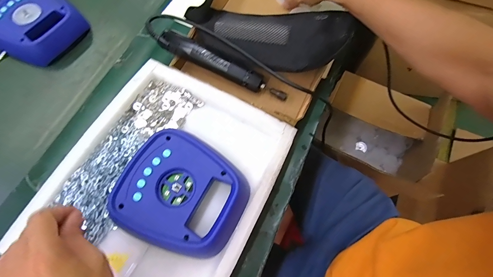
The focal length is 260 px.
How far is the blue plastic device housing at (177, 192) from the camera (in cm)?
37.0
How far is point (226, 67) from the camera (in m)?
0.44
